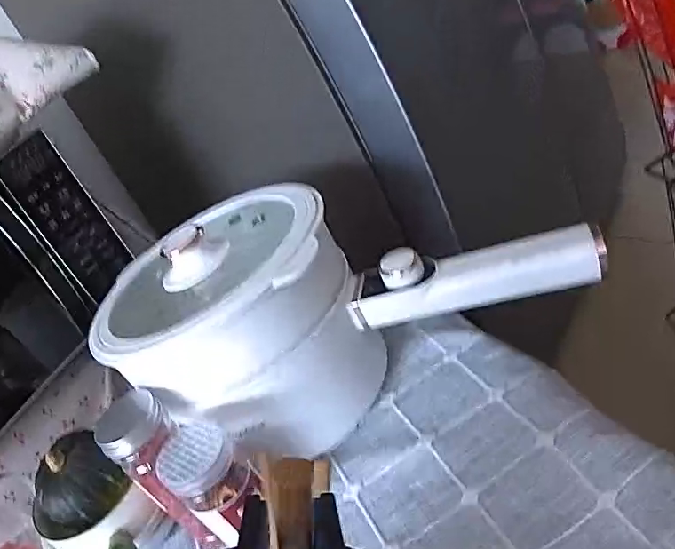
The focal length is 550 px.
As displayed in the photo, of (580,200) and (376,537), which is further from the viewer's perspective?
(580,200)

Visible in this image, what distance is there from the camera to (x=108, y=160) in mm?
908

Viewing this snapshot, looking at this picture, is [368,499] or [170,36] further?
[170,36]

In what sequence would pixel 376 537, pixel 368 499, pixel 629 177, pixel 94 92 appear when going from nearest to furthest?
pixel 376 537 < pixel 368 499 < pixel 94 92 < pixel 629 177

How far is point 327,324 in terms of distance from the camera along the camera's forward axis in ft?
1.412

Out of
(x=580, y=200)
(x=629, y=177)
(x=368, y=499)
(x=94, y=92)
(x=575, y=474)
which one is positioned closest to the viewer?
(x=575, y=474)

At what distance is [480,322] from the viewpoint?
658 millimetres

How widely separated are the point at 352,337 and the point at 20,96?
0.443m

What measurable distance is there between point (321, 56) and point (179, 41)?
0.202 meters

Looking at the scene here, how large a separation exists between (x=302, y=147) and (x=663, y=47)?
41.0 cm

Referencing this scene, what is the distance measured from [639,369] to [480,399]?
1.537 ft

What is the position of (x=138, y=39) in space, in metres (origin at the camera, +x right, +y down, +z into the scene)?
(-0.251, -0.322, 0.647)

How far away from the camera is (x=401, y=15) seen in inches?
20.64

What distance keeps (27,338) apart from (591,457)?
1.922 ft

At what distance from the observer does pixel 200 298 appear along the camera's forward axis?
0.417 meters

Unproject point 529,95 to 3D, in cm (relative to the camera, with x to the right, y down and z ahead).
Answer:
(28.3, -27.2, 74.8)

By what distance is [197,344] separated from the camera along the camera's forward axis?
38.1 centimetres

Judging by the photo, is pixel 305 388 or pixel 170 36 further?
pixel 170 36

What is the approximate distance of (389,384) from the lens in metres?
0.508

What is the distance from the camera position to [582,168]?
91.4 centimetres

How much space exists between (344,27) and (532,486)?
432mm

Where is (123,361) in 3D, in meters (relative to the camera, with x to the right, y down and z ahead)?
(-0.165, 0.064, 0.397)

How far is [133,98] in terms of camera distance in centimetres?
74.5
